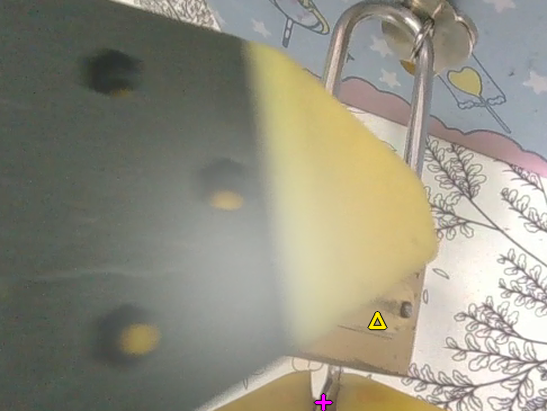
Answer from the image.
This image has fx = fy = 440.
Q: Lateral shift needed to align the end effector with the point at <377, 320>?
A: Looks like 0.008 m right.
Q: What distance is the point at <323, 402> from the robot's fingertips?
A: approx 0.014 m
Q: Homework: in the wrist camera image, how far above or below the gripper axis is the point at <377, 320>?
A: Nudge it 0.028 m up.
